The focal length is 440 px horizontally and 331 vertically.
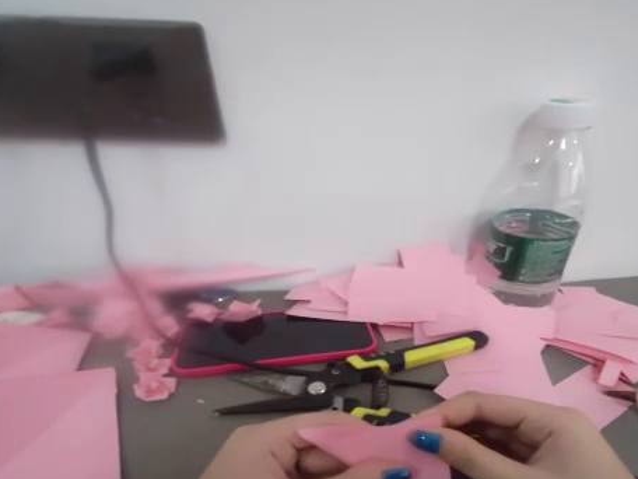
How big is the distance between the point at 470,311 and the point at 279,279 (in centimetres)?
17.6

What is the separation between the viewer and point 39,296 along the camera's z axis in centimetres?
36.9

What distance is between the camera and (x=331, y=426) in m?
0.201

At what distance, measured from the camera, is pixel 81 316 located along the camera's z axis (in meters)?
0.358

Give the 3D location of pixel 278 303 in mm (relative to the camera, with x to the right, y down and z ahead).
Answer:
(-35, 83, 411)

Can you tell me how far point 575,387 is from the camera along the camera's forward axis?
0.275 metres

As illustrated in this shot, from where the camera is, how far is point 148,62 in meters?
0.271

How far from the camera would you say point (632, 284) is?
0.391m

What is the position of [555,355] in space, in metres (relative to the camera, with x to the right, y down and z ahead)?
(0.181, 0.118, 0.304)

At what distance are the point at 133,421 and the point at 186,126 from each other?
25.0 cm

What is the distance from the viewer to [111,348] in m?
0.334

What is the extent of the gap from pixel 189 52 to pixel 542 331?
339 mm

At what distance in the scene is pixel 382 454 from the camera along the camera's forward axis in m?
0.196

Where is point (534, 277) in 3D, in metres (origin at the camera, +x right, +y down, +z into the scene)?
(0.163, 0.038, 0.309)

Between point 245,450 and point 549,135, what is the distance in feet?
0.951

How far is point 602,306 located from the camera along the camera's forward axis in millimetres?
356
